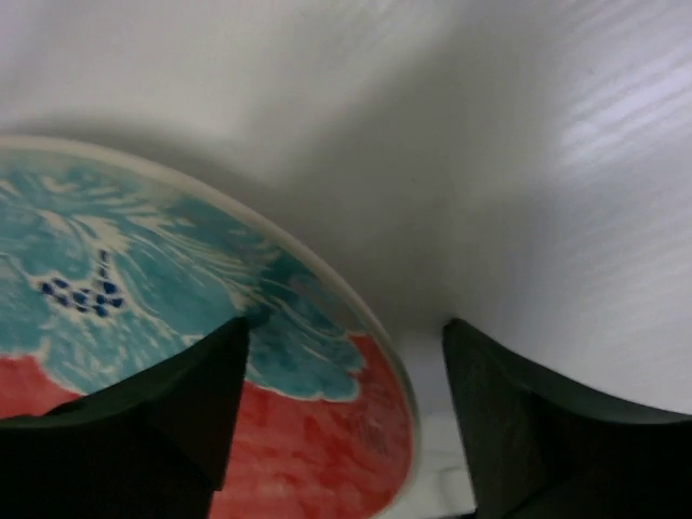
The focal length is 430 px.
[request] Estimate how far from the lens point x=201, y=398 is.
a: 0.046 m b: 0.100 m c: 0.477 m d: 0.219 m
[reply] b
[request] What is the depth value of point x=468, y=151?
a: 0.108 m b: 0.220 m
[reply] a
[request] quick check: point x=8, y=276 or point x=341, y=54 closer to cam?
a: point x=341, y=54 b: point x=8, y=276
[reply] a
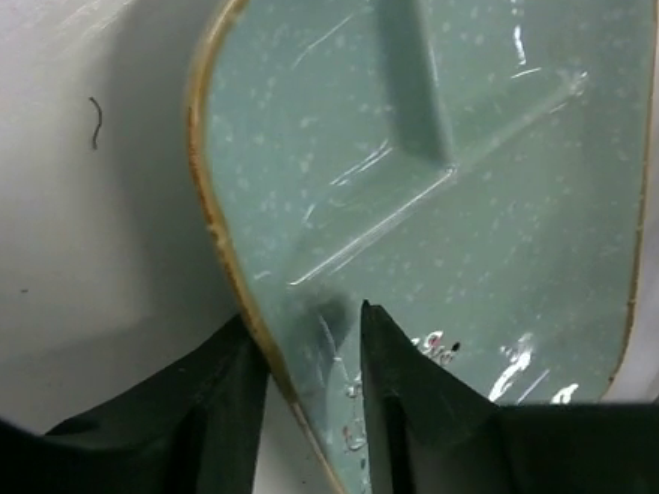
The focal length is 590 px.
[request] Estimate how far from the lens point x=193, y=93 is.
a: 0.118 m b: 0.498 m c: 0.243 m
[reply] a
[request] What is the depth value of point x=164, y=256?
a: 0.078 m b: 0.129 m
[reply] b
[request] quick check: point x=393, y=325 or point x=587, y=165 closer to cam?
a: point x=587, y=165 b: point x=393, y=325
[reply] b
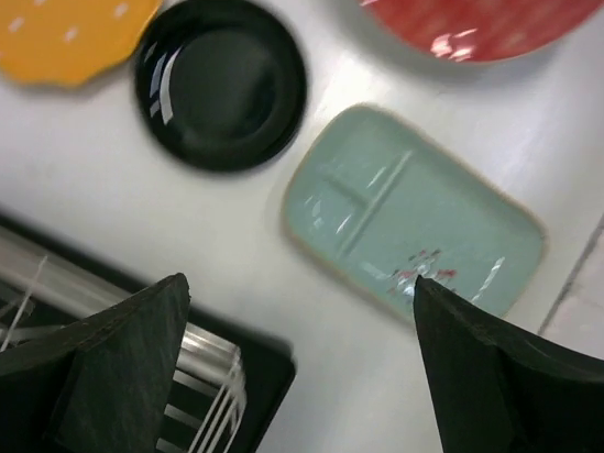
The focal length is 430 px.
[request] Estimate how far from the lens point x=580, y=347 is.
a: 0.173 m b: 0.036 m c: 0.380 m d: 0.079 m
[reply] c
[request] What is the depth value of point x=33, y=154?
a: 0.216 m b: 0.395 m
[reply] b
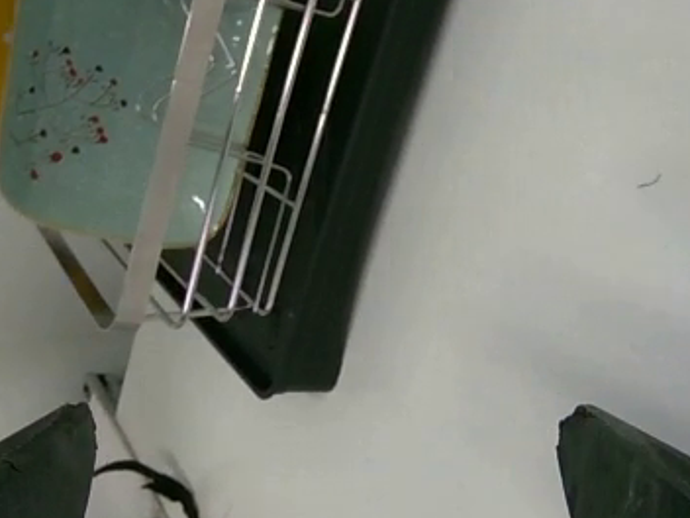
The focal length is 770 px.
[request] Estimate how far from the lens point x=610, y=148 is.
a: 0.202 m b: 0.317 m c: 0.498 m
[reply] b
[request] What is the depth value of point x=126, y=230?
a: 0.452 m b: 0.771 m c: 0.265 m
[reply] a
